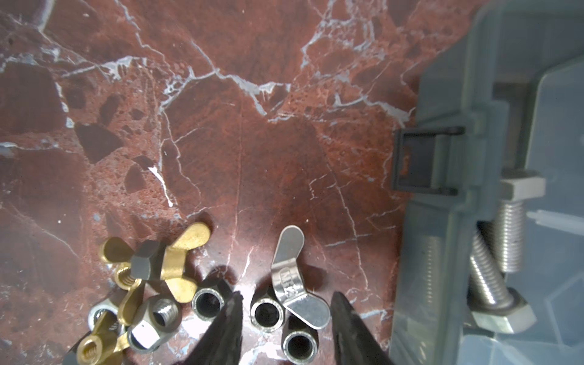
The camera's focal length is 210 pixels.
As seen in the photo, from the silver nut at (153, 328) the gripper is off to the right.
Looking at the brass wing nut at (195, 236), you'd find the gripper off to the right in this shot.
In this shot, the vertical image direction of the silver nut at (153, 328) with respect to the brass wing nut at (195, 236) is down.
